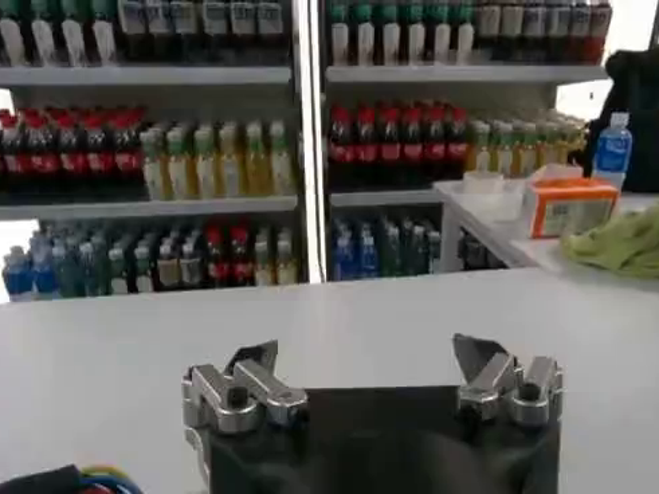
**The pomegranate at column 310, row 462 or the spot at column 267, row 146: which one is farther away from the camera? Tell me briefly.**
I don't see any pomegranate in this image.

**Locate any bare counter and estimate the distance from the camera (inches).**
column 367, row 322, 21 inches

